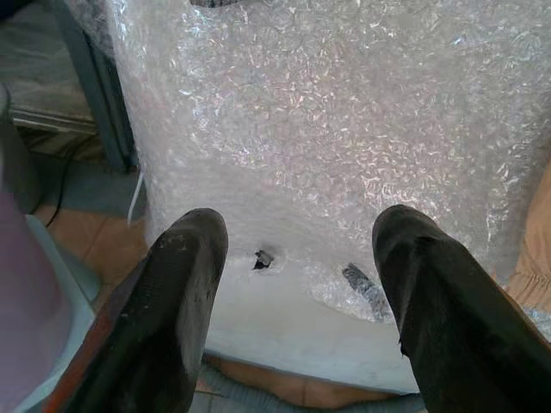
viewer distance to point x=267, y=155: 21.7 cm.
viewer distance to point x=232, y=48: 17.9 cm.
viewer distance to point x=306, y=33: 16.9 cm.
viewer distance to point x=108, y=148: 96.4 cm.
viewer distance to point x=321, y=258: 27.3 cm.
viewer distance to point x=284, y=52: 17.6 cm.
